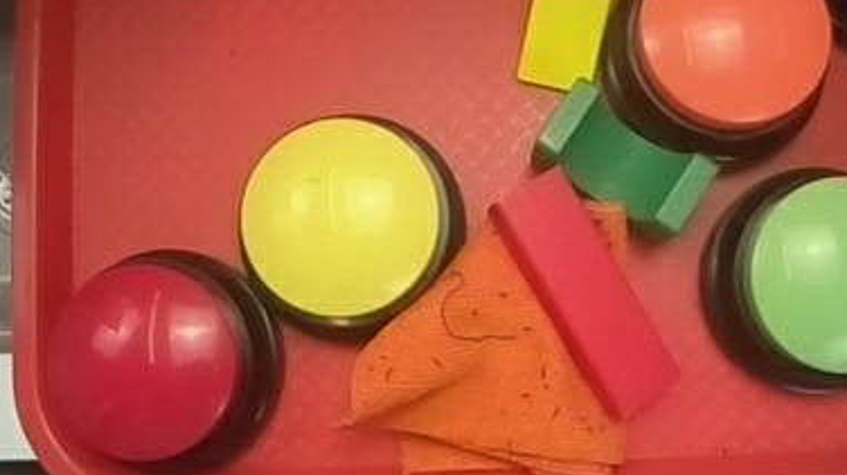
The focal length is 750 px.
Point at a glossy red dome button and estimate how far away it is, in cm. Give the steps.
Position in the image: (733, 21)
Edge pixels: (636, 33), (830, 33)
Size in the image = 830 − 636 = 194 px
Real size ≈ 7.2 cm
Distance = focal length × real size ÷ size in the image = 750 × 7.2 ÷ 194 = 27.8 cm
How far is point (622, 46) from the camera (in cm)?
27.2
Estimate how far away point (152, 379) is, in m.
0.260
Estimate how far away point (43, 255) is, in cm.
27.9
